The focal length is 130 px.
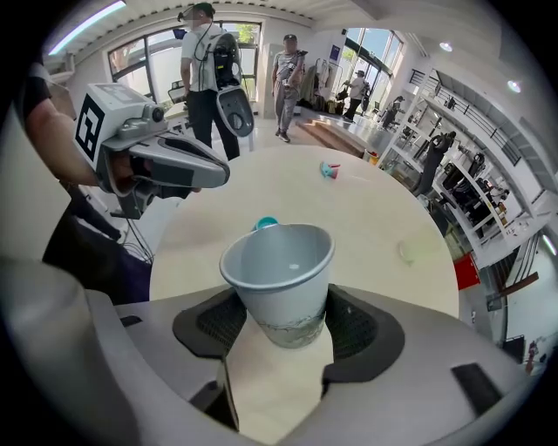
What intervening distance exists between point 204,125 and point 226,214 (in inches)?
45.91

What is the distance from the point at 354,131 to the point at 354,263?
3.68 meters

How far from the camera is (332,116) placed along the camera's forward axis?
10.323ft

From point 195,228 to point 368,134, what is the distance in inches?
167.89

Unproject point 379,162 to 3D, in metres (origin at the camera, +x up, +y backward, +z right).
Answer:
(0.868, -1.554, 1.359)

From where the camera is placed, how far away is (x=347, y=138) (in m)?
2.28

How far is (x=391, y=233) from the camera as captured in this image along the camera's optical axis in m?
0.33

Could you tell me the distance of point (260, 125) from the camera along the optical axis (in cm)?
268.1

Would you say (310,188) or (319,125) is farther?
(319,125)

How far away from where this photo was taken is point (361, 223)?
0.33 meters

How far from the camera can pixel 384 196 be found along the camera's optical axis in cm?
42.7

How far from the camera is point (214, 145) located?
203.4 cm

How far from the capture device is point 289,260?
102mm

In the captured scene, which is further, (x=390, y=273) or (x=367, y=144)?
(x=367, y=144)

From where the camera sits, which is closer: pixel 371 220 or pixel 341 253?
pixel 341 253

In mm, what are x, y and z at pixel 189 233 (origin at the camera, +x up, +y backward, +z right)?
(-24, -250, -208)

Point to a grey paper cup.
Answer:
[279, 278]

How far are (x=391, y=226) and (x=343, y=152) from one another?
423 mm
